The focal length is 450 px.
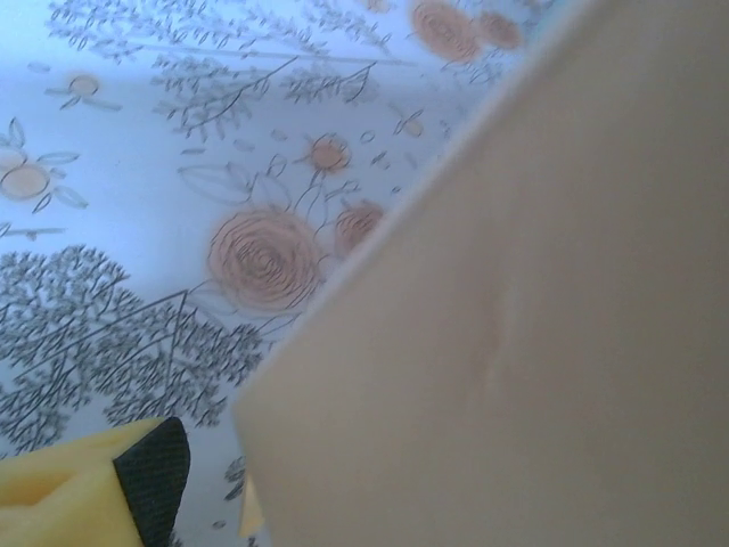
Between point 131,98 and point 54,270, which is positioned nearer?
point 54,270

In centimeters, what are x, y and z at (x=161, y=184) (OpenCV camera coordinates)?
(-7.2, -3.1, 15.4)

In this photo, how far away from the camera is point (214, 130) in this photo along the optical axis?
0.169 metres

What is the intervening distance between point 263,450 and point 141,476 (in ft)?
0.187

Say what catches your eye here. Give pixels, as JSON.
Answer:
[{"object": "box", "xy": [523, 319]}]

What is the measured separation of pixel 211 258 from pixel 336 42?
0.125m

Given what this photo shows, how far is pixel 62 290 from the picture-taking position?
0.431 ft

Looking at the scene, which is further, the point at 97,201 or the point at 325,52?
the point at 325,52

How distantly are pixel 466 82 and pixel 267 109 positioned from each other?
113mm

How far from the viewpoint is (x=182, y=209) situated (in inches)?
6.05

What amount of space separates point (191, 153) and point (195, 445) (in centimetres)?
10.1

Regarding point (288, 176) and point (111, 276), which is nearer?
point (111, 276)

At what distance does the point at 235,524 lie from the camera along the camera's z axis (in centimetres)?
12.7

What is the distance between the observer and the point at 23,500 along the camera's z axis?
0.070 metres

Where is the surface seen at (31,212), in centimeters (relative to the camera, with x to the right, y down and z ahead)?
(-10.4, -1.9, 13.5)

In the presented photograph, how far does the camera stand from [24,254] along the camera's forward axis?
0.131 meters

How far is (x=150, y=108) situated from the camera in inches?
6.39

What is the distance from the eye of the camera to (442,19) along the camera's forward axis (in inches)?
9.69
